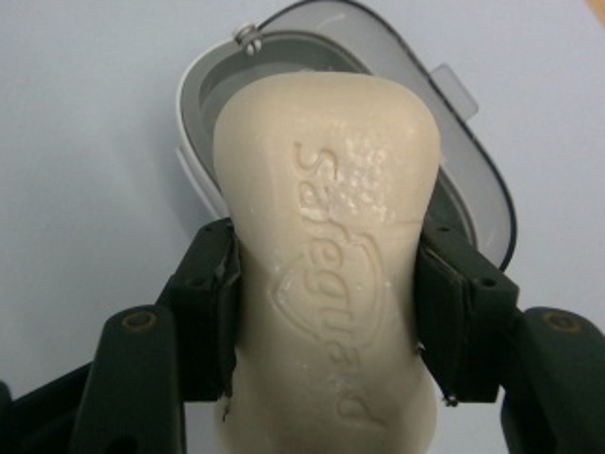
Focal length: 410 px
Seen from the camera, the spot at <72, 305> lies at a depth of 16.5 centimetres.
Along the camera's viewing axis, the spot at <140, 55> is 18.9 centimetres out.
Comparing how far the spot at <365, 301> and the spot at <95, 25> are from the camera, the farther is the spot at <95, 25>.
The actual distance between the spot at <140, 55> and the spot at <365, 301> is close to 16.8 centimetres.
